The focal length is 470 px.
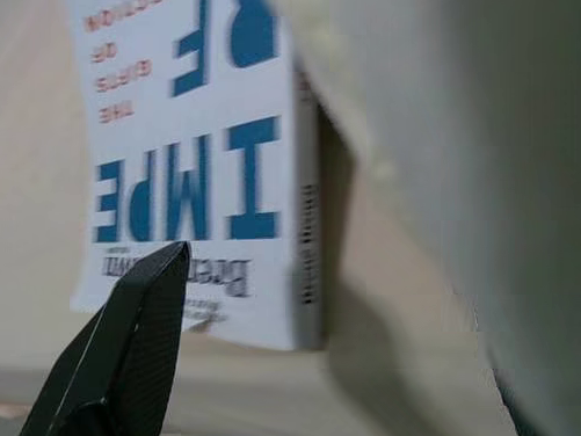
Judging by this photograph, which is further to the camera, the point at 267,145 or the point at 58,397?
the point at 267,145

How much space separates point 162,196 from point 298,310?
68 millimetres

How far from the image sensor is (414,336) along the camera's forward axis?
0.121 meters

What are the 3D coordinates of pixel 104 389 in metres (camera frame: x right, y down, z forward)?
(-0.028, 0.025, 0.071)

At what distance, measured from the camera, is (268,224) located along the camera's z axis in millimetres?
138

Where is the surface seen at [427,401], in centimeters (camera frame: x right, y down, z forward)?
(3.5, 4.7, 12.2)

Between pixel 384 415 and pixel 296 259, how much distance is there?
4.9 cm

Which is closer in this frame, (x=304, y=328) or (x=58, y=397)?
(x=58, y=397)

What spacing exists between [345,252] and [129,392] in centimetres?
7.5

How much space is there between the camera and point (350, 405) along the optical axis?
0.136 metres

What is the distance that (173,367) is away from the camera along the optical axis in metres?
0.095

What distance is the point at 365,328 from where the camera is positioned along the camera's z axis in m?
0.129

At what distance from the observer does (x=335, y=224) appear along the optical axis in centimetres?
13.9

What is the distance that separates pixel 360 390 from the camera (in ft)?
0.432

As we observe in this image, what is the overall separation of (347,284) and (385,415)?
0.037 metres

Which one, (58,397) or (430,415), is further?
(430,415)

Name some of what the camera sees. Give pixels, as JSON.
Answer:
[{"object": "book", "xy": [194, 144]}]

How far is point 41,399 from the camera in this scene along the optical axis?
0.072 m
